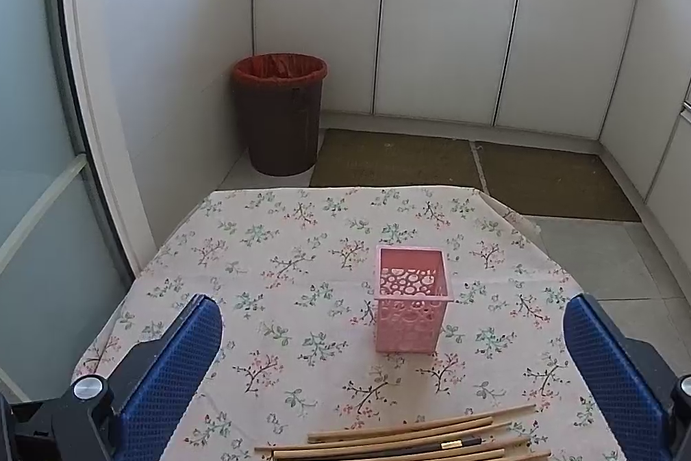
(1) Would a 2 inches slot accommodate the small square pink plastic basket widthwise? True or false?
Solution: False
(2) Please report the distance between the lens and the pale bamboo chopstick @ (438,422).
Solution: 15.0 inches
(3) Along the viewing direction, how far away is the small square pink plastic basket?
Solution: 18.9 inches
(4) What depth would a depth sensor at the camera report for the floral cloth?
Solution: 22.1 inches
